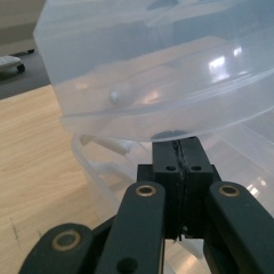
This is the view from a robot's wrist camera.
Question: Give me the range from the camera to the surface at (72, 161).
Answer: 34.5 centimetres.

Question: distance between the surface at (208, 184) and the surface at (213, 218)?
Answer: 1.3 centimetres.

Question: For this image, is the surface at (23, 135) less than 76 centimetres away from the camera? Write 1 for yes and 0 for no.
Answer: 1

